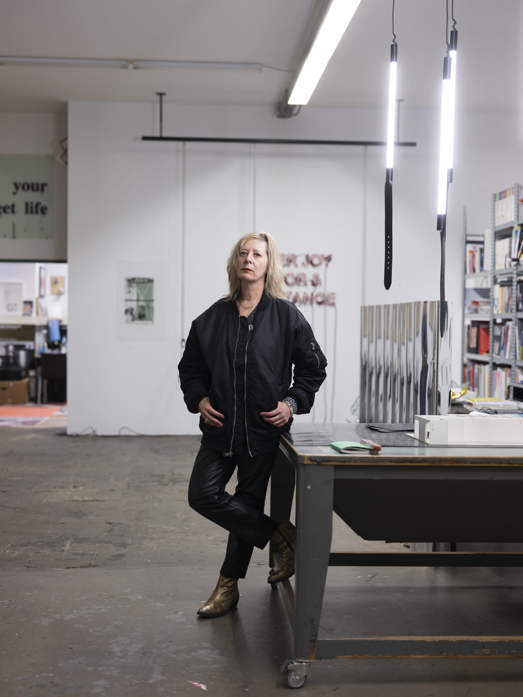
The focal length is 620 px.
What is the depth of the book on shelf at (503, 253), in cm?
530.9
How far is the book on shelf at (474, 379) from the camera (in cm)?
601.6
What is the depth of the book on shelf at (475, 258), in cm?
649.6
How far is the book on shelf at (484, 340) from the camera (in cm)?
582.4
